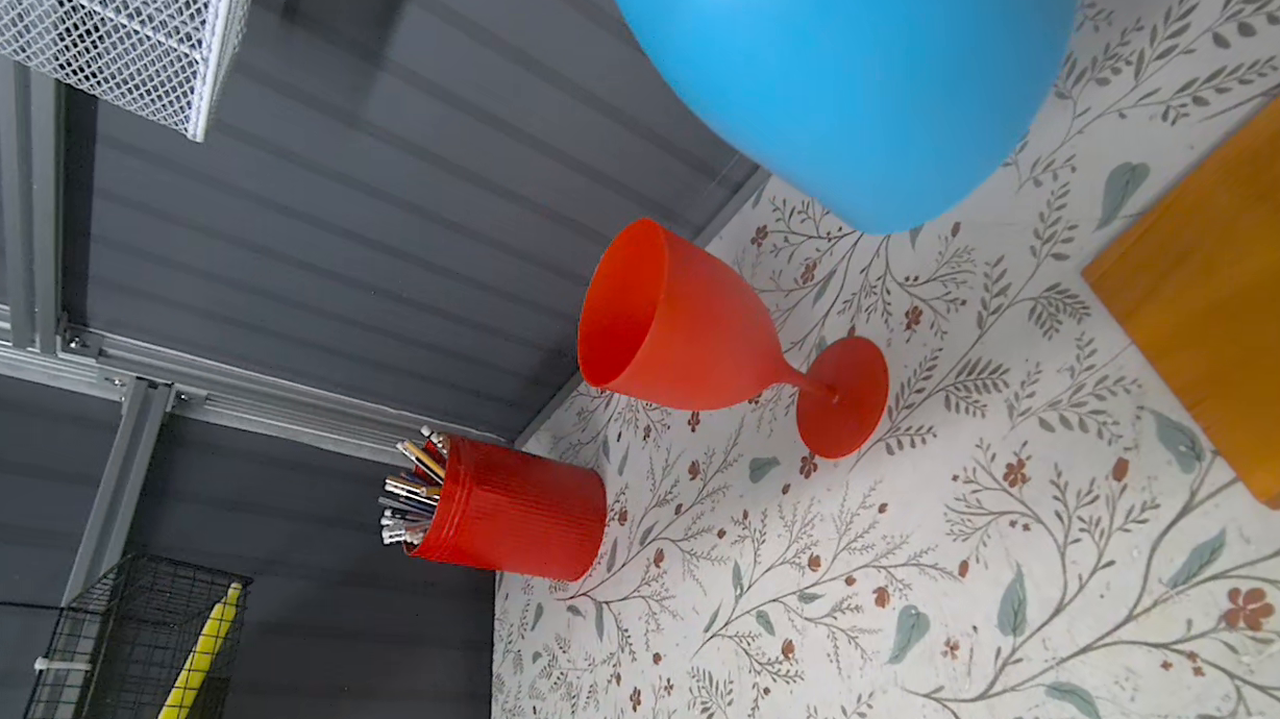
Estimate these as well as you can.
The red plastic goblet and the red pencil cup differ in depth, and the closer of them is the red plastic goblet.
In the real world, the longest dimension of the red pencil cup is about 148 mm.
